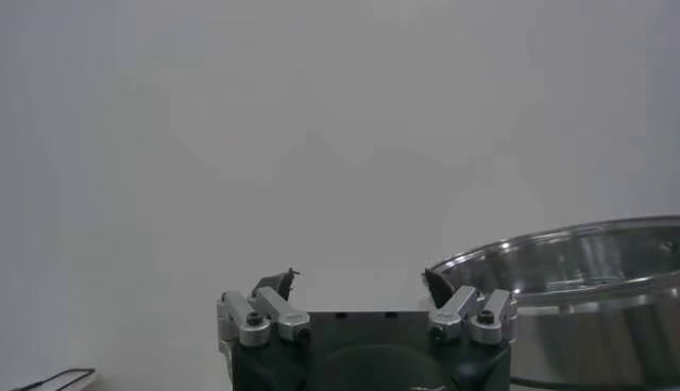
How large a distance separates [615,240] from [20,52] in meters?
0.968

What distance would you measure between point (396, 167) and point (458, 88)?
0.190m

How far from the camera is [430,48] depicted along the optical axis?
0.652 m

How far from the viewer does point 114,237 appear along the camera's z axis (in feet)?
2.089

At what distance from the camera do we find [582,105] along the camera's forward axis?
674 mm

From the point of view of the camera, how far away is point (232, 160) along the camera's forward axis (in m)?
0.639

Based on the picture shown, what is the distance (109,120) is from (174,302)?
1.148 feet

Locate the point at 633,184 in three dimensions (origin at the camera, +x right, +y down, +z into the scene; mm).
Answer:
(572, -25, 677)

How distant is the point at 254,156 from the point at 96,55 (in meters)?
0.329

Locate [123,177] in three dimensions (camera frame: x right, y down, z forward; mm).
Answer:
(-397, -35, 631)

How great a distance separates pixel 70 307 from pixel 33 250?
124 millimetres

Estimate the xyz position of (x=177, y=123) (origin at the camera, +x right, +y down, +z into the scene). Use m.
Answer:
(-0.297, -0.132, 0.631)

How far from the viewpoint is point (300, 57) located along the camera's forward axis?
0.637m

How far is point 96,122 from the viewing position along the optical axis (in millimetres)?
623

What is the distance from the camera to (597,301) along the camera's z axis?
23.8 cm

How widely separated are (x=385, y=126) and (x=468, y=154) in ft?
0.545

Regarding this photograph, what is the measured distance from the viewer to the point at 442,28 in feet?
2.139

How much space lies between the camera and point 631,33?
2.232 ft
